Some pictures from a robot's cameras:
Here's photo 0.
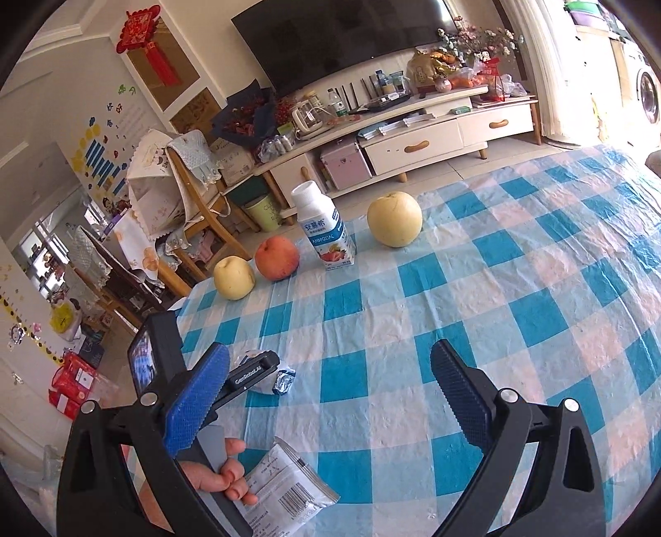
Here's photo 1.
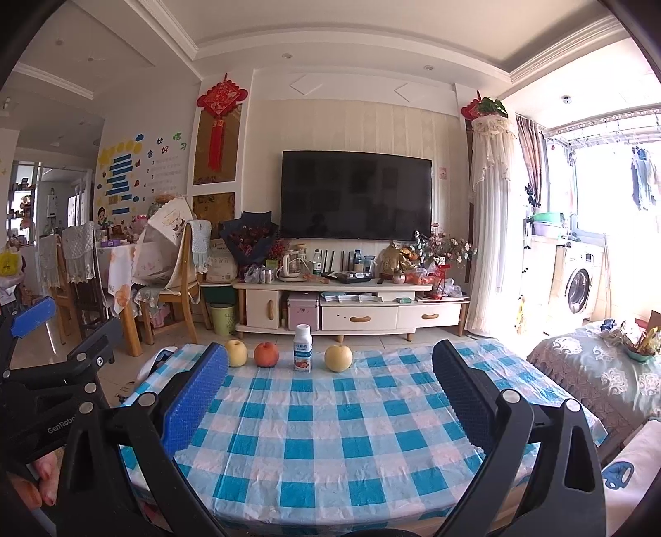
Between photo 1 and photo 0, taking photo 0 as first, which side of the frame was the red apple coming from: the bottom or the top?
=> the top
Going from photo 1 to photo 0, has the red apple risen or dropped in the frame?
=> risen
